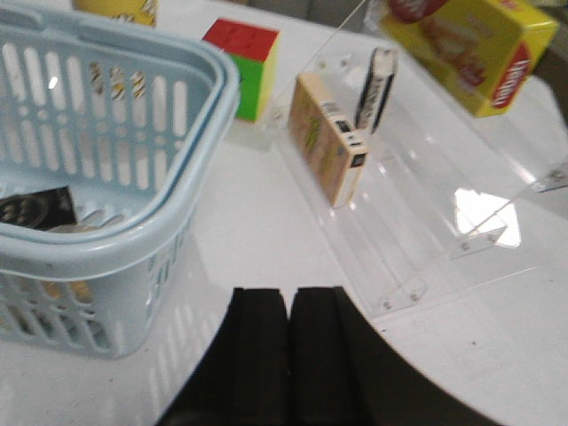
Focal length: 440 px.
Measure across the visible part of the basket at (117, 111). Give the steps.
True size: about 26.5 cm
Edge pixels: (75, 351), (123, 24)
Size in pixels = sqrt((123 - 75)^2 + (351 - 24)^2) = 331 px
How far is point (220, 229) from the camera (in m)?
0.475
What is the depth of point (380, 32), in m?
0.524
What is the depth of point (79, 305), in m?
0.284
